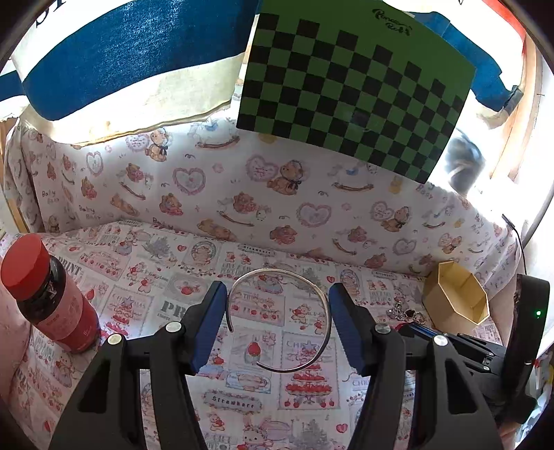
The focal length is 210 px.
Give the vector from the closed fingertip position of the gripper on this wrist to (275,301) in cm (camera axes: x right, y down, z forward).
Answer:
(0.0, 3.5, 7.0)

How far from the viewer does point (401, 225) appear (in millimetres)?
217

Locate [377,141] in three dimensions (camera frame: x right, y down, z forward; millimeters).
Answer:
(79, -69, 140)

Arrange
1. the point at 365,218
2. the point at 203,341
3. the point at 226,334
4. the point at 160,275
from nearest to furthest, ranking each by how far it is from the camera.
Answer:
the point at 203,341
the point at 226,334
the point at 160,275
the point at 365,218

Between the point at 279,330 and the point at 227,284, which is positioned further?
the point at 227,284

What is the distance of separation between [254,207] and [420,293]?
0.27m

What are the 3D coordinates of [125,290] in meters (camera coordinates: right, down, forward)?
(-0.147, 0.059, 0.164)

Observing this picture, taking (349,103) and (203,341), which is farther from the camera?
(349,103)

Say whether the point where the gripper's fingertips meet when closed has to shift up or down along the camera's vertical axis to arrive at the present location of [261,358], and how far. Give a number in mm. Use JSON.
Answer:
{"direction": "down", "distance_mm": 71}

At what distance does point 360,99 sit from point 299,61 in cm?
5.0

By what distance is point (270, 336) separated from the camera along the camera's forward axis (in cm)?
17.1

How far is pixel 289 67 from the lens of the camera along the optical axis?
0.11m

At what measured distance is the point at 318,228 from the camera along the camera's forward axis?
0.754 feet

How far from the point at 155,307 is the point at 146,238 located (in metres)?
0.10

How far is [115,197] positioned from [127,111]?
14.6cm

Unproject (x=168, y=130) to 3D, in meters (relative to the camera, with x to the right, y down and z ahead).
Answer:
(-0.100, -0.093, 0.163)

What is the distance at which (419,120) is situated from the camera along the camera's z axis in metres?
0.12

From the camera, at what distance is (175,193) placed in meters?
0.21

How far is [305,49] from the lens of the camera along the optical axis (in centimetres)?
9.9

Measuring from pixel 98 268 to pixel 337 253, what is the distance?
0.28 m

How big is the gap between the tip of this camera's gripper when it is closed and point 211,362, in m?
0.09

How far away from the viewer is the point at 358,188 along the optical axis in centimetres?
19.3

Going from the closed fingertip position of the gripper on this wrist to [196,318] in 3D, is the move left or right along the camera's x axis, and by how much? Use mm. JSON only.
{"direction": "left", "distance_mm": 32}

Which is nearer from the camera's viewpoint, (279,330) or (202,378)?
(202,378)

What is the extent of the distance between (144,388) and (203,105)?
0.22m

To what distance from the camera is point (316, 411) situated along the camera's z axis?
12.4 centimetres

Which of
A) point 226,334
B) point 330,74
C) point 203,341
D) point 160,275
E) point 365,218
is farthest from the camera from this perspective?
point 365,218
